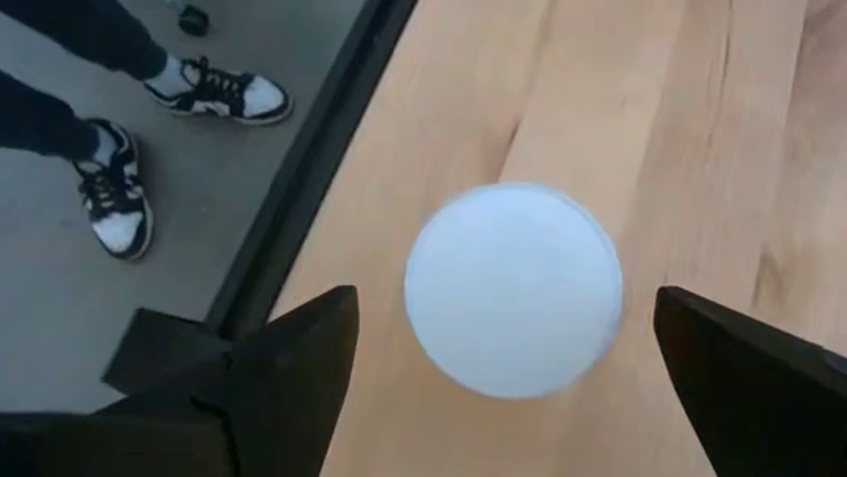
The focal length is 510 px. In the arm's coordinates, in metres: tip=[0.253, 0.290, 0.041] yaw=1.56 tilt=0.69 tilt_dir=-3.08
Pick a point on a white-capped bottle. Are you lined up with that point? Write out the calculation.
White-capped bottle: at (514, 292)
Where the gripper would land if lowered straight down: (512, 303)
Error right in the image ≈ 0.000 m
Error up in the image ≈ 0.001 m
Image right, in the arm's axes = (cos(yaw), sin(yaw)) = (cos(1.56), sin(1.56)) = (0.011, 1.000)
Image up, in the arm's axes = (-sin(yaw), cos(yaw)) = (-1.000, 0.011)
Move = error right × image right + error up × image up = 0.000 × (0.011, 1.000) + 0.001 × (-1.000, 0.011) = (-0.001, 0.000) m
Goal = tip + move = (0.253, 0.290) + (-0.001, 0.000) = (0.252, 0.290) m
Length of the move = √((-0.001)² + 0.000²) = 0.001 m
Lined up (within 0.02 m)? 0.001 < 0.02, so yes
